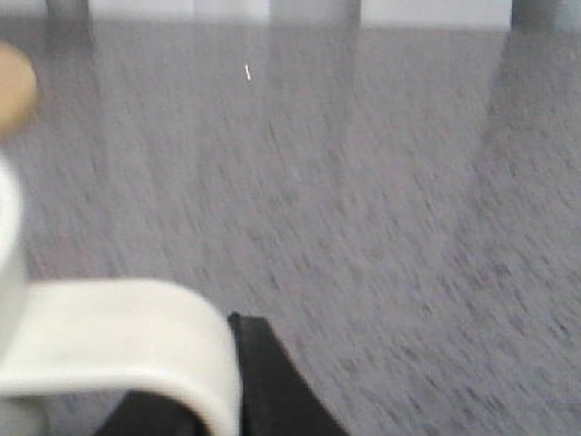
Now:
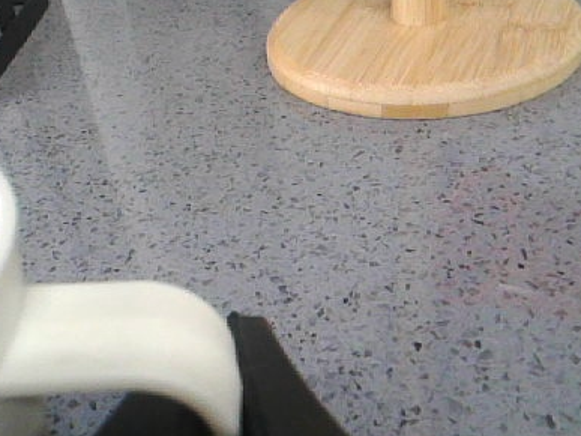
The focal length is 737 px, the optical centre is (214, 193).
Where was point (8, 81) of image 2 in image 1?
out of view
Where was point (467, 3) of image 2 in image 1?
out of view
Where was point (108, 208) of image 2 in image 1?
out of view
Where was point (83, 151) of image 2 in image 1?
out of view
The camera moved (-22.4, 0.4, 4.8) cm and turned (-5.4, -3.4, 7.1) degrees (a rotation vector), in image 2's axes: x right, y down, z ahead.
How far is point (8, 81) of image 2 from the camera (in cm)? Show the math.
Same point in image 1: out of view, so can't triangulate
Depth by eye ≈ 35.5 cm
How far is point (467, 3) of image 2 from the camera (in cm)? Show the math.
Same point in image 1: out of view, so can't triangulate
Depth by eye ≈ 32.1 cm
